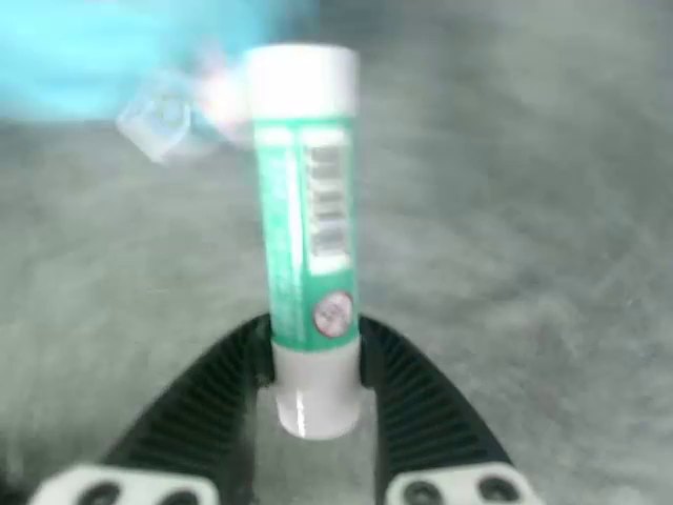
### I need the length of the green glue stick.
The longest measurement of the green glue stick is around 9.2cm.

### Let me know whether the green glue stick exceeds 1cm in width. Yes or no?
Yes.

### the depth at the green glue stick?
Looking through the camera, the green glue stick is about 9.4cm away.

